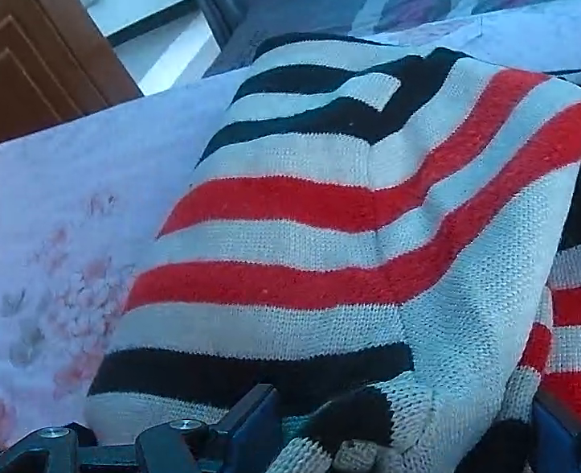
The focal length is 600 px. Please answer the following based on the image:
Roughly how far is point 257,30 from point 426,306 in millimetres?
1231

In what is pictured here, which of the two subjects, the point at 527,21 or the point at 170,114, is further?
the point at 170,114

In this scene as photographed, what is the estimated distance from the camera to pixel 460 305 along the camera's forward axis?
13.6 cm

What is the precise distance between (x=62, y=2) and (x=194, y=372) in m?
2.477

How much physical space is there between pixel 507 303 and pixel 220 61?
119.4cm

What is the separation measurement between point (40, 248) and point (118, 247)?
111mm

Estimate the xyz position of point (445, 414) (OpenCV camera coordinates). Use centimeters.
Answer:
(3.0, 3.5, 11.2)

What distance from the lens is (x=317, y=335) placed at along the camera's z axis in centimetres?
15.3

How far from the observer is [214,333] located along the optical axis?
0.177 m

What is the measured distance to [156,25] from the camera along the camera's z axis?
3382 mm

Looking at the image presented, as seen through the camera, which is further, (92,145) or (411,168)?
(92,145)

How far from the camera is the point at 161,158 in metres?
0.434

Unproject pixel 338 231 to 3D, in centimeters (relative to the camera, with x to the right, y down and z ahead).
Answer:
(1.5, -0.2, 19.2)

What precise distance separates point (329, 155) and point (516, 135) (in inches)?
2.61

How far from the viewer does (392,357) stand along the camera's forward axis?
13.7 centimetres

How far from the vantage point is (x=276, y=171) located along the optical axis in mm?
213

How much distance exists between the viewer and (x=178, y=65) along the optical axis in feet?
8.668

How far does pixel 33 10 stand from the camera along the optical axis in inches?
82.45

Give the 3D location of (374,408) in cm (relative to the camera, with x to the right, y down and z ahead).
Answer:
(1.5, 3.3, 11.1)

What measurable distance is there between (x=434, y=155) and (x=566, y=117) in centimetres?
4.8

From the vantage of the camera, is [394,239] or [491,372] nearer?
[491,372]

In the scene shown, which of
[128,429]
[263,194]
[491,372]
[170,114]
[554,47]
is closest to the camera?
[491,372]

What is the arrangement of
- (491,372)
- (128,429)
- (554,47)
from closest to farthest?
(491,372) < (128,429) < (554,47)
